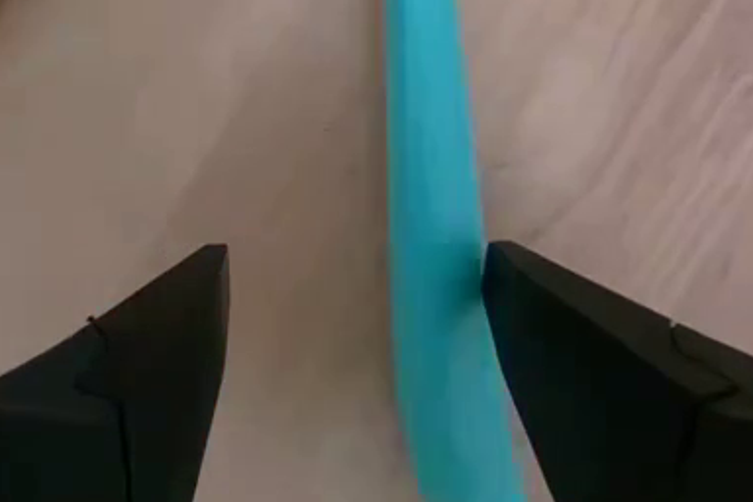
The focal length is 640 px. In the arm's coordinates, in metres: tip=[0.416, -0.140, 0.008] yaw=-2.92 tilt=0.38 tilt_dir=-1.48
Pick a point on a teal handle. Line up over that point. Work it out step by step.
Teal handle: pixel (451, 391)
Spot straight below the gripper: (346, 259)
Gap right in the picture ≈ 0.017 m
Gap up in the picture ≈ -0.021 m
Picture right, in the arm's axes = (cos(yaw), sin(yaw)) = (cos(-2.92), sin(-2.92)) = (-0.976, -0.220)
Picture up, in the arm's axes = (-sin(yaw), cos(yaw)) = (0.220, -0.976)
Move = gap right × picture right + gap up × picture up = 0.017 × (-0.976, -0.220) + (-0.021) × (0.220, -0.976) = (-0.021, 0.017) m
Target = tip + move = (0.416, -0.140) + (-0.021, 0.017) = (0.395, -0.123) m
Distance to move = √((-0.021)² + 0.017²) = 0.027 m
Lined up to begin with (within 0.02 m)? 0.027 ≥ 0.02, so no
